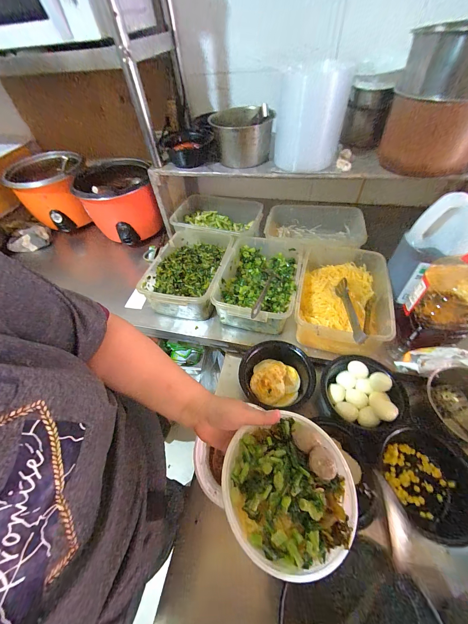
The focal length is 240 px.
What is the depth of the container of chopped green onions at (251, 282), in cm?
68.9
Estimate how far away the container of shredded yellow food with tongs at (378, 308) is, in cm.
60.5
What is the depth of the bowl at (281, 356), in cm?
56.7
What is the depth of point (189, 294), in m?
0.692
